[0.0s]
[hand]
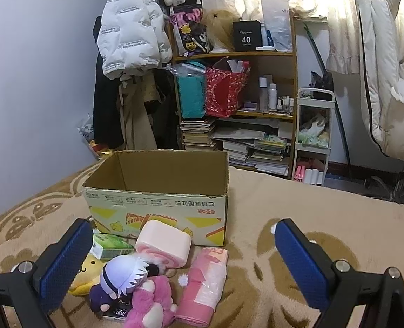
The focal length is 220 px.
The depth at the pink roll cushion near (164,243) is 0.303 m.
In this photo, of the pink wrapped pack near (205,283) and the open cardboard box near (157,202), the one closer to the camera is the pink wrapped pack.
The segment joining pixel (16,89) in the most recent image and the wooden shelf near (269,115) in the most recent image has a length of 1.473 m.
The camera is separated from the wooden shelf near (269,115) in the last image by 1.072 m.
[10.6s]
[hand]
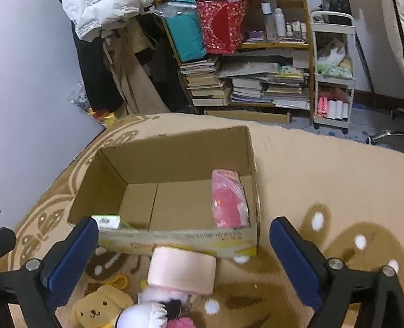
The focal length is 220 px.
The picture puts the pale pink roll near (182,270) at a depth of 0.234 m.
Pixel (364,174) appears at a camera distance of 0.307 m.
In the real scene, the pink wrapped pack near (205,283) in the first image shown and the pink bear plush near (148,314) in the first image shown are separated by 0.093 m, point to point.
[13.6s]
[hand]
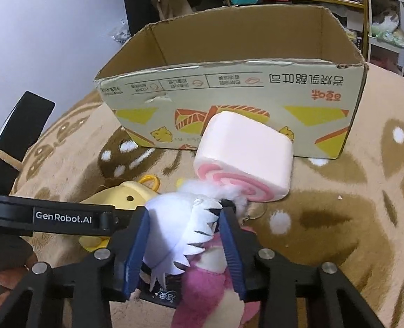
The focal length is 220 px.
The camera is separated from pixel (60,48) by 0.884 m.
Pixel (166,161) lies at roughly 0.255 m from the camera.
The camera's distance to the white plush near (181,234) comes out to 0.111 m.
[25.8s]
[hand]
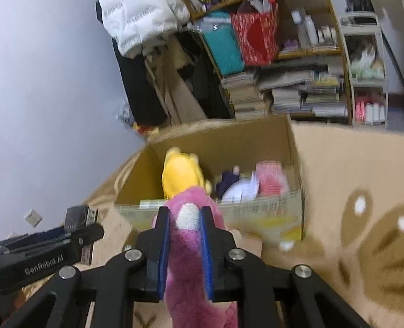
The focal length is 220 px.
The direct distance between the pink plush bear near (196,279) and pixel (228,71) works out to 1.108 m.
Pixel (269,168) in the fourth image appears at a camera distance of 0.332 m.
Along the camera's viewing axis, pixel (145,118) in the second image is 0.641 m out.
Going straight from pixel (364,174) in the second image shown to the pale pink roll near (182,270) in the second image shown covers 0.339 m.
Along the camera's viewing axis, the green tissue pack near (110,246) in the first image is 0.298 m out.
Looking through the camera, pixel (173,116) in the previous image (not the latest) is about 0.205 m away.
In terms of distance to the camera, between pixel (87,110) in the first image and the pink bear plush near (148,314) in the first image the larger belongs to pixel (87,110) in the first image.
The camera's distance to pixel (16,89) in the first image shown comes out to 0.874 m.
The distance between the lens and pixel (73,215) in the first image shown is 0.428 m.
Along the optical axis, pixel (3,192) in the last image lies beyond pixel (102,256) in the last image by 0.492 m.
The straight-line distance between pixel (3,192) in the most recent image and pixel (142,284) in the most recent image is 1.388 m.
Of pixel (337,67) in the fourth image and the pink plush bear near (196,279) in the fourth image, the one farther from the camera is pixel (337,67) in the fourth image.
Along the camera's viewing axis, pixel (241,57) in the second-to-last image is 0.273 m out.
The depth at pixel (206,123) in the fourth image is 0.653 m.
